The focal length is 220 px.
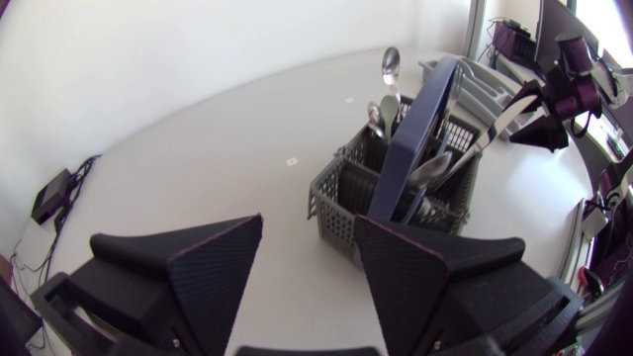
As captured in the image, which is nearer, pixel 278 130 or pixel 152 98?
pixel 278 130

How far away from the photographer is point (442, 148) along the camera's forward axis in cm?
26.6

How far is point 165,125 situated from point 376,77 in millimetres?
632

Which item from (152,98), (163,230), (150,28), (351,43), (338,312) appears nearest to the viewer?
(338,312)

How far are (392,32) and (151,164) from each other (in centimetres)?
97.4

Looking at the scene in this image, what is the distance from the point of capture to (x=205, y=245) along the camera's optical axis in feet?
0.194

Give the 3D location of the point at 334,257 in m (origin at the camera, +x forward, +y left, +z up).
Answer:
(0.277, -0.037, -0.128)

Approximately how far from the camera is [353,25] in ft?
2.278

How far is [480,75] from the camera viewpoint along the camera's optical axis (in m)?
0.582

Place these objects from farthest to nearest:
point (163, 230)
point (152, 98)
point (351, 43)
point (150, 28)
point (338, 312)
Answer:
1. point (351, 43)
2. point (152, 98)
3. point (150, 28)
4. point (163, 230)
5. point (338, 312)

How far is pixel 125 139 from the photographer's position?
53.2cm

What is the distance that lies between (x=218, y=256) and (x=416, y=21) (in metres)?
1.133

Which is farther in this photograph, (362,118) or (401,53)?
(401,53)

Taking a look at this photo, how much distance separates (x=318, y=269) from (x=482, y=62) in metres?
1.664

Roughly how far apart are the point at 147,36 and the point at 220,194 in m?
0.476

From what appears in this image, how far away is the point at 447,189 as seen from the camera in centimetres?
29.8

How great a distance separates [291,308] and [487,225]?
0.324m

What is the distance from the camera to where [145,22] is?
385mm

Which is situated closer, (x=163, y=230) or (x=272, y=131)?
(x=163, y=230)

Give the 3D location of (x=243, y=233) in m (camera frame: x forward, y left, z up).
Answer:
(0.088, 0.027, -0.031)

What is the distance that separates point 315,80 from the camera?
618mm

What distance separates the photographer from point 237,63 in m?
0.606

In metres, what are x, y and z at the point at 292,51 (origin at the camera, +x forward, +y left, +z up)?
(0.664, 0.048, 0.354)
